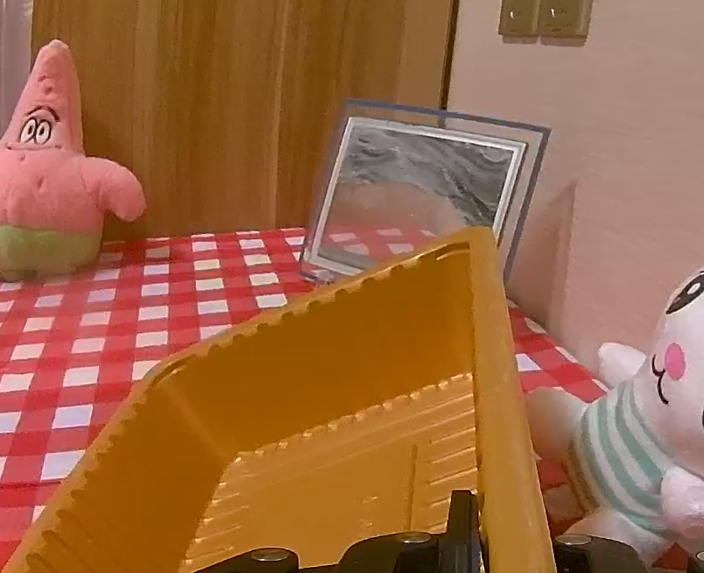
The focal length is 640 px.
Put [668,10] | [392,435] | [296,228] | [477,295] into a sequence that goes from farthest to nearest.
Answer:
[296,228] → [668,10] → [392,435] → [477,295]

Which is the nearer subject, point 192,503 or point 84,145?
point 192,503

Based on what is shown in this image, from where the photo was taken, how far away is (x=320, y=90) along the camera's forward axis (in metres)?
0.74

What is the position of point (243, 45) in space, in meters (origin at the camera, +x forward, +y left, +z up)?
(0.704, 0.131, 0.271)

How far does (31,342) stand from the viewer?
0.50m

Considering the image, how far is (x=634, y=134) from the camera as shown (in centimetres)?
41.6

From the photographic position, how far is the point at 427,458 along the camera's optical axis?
9.69 inches

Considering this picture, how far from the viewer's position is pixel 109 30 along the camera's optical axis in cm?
66.1

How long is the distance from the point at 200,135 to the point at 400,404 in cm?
52.4

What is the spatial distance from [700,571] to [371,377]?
238mm

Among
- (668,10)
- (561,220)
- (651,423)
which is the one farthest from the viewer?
(561,220)

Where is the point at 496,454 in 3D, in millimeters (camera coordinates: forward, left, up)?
(128, -29, -34)

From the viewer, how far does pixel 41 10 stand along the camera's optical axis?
635mm

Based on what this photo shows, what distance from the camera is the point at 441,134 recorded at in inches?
20.88

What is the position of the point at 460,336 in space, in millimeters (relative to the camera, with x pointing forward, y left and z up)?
(294, -49, -22)

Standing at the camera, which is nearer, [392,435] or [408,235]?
[392,435]

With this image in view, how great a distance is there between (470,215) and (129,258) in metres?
0.38

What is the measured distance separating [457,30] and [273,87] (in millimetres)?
228

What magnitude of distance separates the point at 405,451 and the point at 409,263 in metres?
0.09

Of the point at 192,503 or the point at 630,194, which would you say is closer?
the point at 192,503

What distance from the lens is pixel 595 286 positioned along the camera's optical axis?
47.3 centimetres

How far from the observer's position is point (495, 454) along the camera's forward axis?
5.04 inches

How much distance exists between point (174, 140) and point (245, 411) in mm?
485
